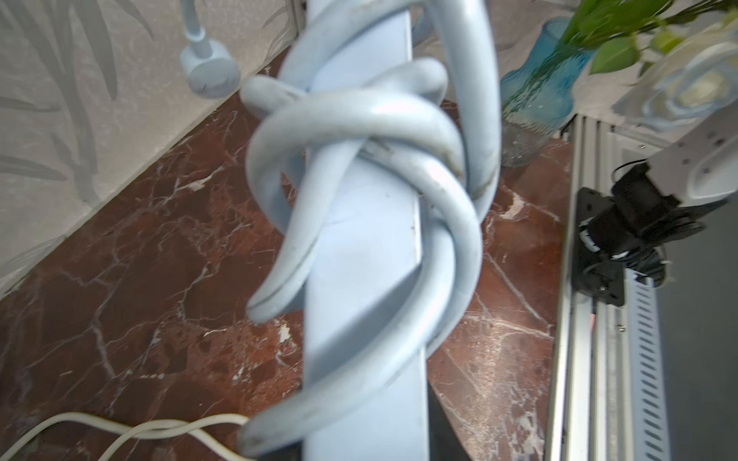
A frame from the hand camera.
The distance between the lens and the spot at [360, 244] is 62 mm.
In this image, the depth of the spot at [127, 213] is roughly 418 mm.
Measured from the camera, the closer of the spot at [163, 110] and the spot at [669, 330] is the spot at [669, 330].
